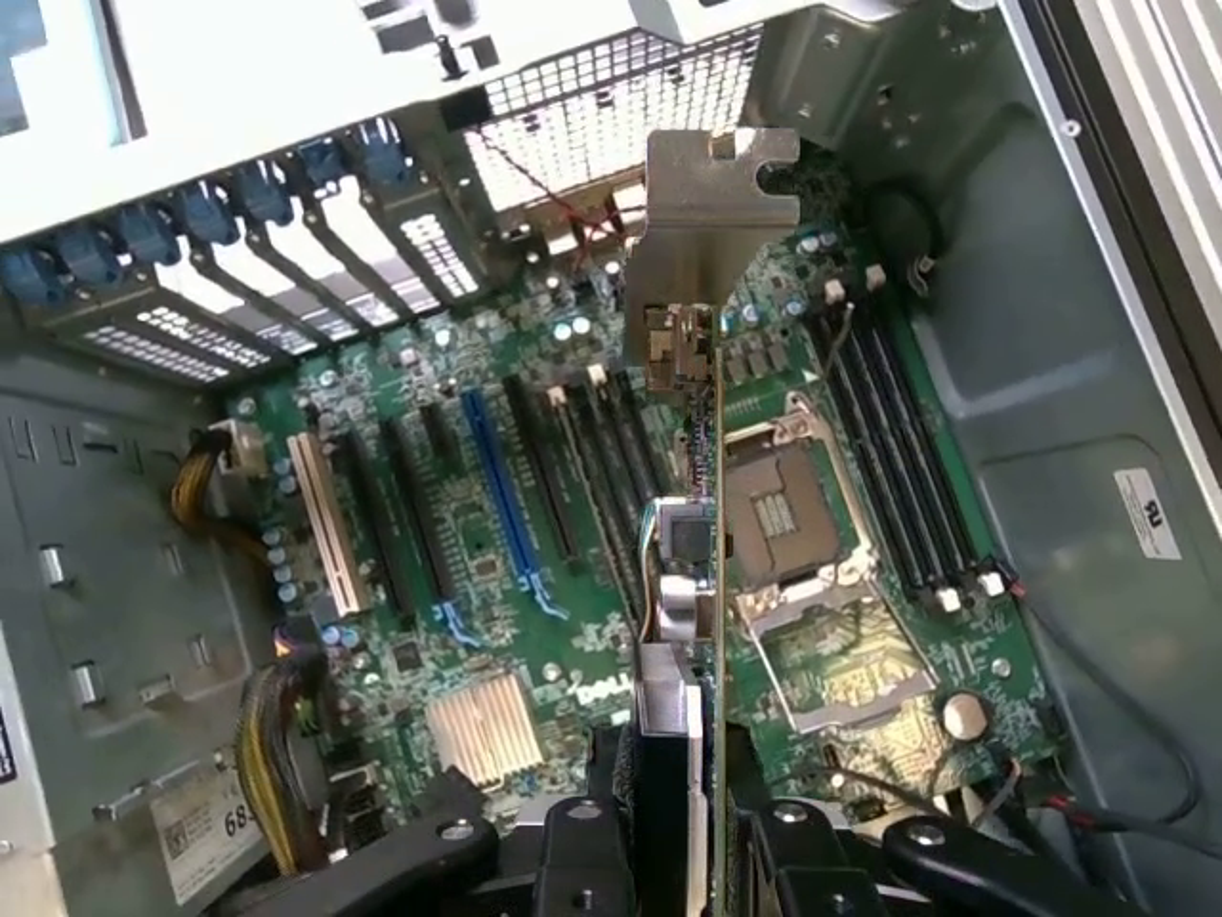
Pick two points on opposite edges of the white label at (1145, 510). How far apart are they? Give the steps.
True span ≈ 3.0 cm
Edges: (1130, 470), (1164, 559)
Apparent span = √((1164 - 1130)² + (559 - 470)²) = 95 px
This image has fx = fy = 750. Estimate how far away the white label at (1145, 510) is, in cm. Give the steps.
Distance from the camera = focal length · true span / apparent span = 750 · 3.0 / 95 = 23.7 cm
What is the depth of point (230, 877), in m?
0.269
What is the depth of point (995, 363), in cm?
29.9
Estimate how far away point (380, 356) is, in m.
0.364
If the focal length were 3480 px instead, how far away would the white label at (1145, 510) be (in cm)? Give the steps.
Distance from the camera = focal length · true span / apparent span = 3480 · 3.0 / 95 = 109.9 cm
